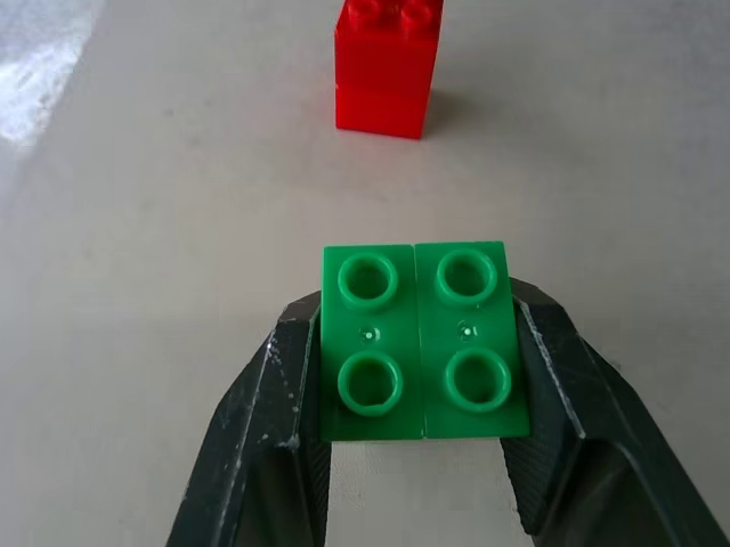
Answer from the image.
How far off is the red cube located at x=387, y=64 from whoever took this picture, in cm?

approx. 13.9 cm

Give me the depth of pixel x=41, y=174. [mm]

approx. 148 mm

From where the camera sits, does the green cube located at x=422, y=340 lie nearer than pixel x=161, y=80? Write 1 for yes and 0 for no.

1

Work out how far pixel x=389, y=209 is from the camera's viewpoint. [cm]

approx. 14.2 cm

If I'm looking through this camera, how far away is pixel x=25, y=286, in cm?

approx. 12.8 cm

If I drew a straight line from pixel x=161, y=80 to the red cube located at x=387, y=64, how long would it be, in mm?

approx. 91 mm

